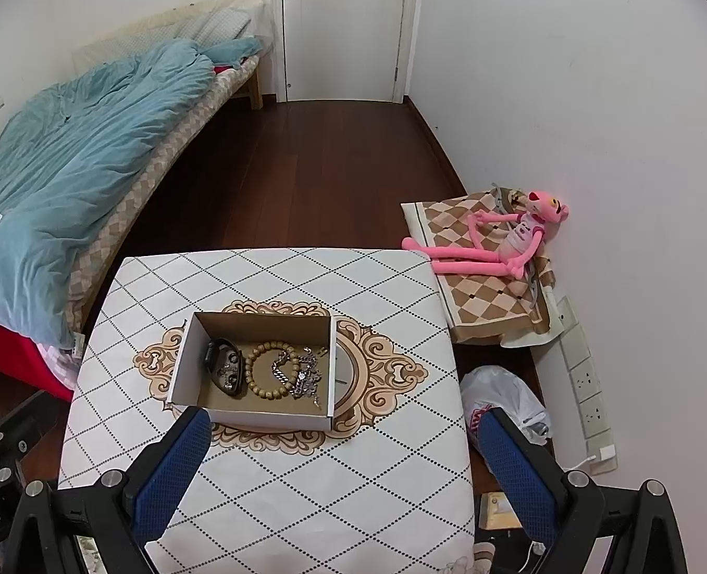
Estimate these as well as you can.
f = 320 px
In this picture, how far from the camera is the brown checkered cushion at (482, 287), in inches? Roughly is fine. Roughly 31 in
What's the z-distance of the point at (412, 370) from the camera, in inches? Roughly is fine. Roughly 16 in
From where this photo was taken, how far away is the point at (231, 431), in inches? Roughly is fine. Roughly 13 in
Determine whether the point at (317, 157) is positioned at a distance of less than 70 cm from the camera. Nope
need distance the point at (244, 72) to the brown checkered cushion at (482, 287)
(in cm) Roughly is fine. Roughly 159 cm
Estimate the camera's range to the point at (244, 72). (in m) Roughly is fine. Roughly 1.38 m
